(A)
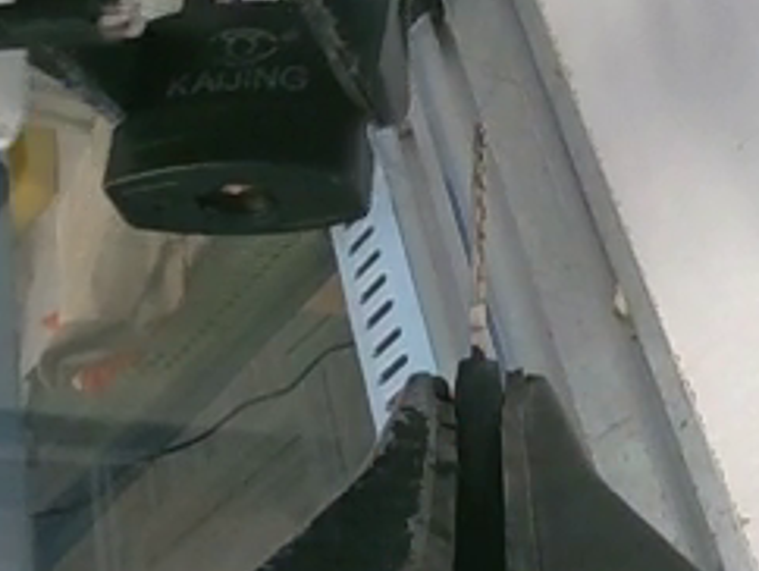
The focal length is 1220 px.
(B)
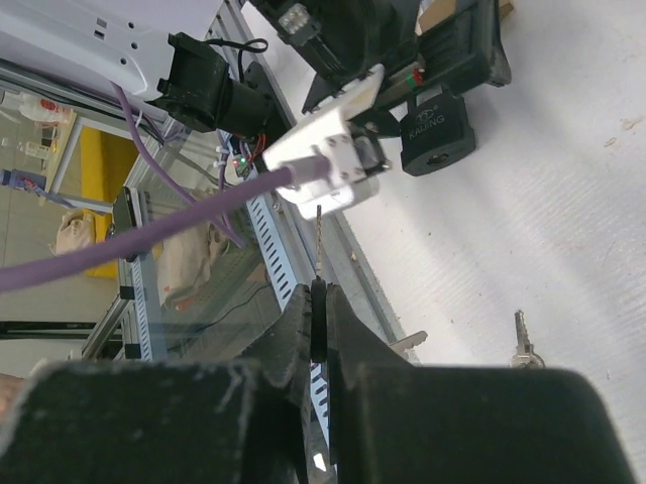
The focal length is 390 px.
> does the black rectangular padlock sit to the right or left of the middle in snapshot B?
right
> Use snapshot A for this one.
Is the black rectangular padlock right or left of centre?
left
